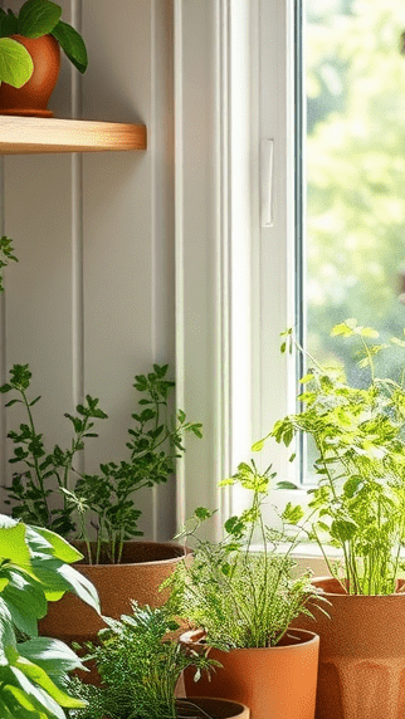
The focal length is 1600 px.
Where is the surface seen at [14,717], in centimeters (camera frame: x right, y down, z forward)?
(-27, 51, 231)

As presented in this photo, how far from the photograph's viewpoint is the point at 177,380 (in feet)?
10.3

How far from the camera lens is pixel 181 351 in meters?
3.14

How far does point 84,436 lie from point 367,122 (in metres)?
0.84

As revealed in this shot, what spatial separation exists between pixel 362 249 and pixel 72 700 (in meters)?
1.17

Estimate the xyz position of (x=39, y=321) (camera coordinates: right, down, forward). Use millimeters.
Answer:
(-331, -78, 3256)

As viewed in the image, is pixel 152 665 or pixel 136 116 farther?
pixel 136 116

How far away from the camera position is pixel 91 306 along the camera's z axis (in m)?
3.22

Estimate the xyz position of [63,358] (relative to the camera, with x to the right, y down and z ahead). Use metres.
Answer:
(-0.28, 0.00, 3.24)

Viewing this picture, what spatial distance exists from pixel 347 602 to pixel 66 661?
60 cm

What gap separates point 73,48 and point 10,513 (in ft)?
3.08

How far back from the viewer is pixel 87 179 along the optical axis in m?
3.20

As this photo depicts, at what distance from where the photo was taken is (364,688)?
9.29 ft

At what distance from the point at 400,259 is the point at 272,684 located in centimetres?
89

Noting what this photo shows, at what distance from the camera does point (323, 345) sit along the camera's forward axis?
322cm

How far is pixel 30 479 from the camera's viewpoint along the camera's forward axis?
3.23 metres

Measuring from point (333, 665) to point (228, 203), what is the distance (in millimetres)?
908

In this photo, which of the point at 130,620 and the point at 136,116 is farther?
the point at 136,116

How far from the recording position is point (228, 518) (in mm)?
3102

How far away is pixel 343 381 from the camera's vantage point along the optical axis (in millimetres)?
2979
